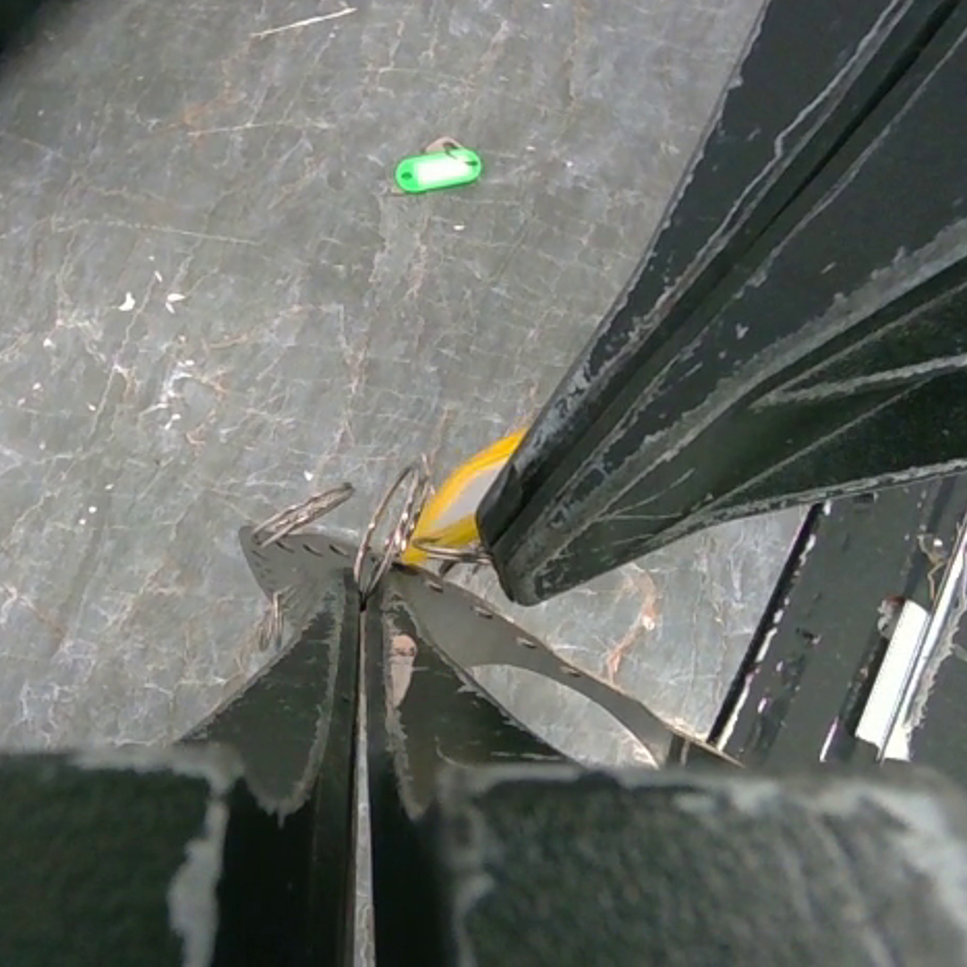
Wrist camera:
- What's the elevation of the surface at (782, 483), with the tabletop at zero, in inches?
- 11.1 in.
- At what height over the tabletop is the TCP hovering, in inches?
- 9.7 in.
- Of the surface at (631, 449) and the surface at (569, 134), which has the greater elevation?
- The surface at (631, 449).
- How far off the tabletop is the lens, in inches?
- 15.3 in.
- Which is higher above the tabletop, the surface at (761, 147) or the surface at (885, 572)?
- The surface at (761, 147).
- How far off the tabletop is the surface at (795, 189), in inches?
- 12.7 in.
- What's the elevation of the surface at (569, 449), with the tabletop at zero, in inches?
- 11.6 in.
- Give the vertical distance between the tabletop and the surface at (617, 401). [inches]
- 11.9 in.
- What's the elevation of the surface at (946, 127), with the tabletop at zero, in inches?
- 13.1 in.
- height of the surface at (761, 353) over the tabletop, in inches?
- 12.4 in.
